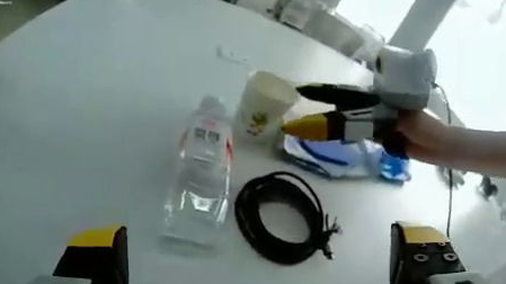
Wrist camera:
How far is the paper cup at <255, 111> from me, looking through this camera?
11.7 in
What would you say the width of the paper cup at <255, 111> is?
2.2 in
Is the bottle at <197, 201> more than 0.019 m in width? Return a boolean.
True
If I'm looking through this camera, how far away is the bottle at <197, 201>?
7.7 in
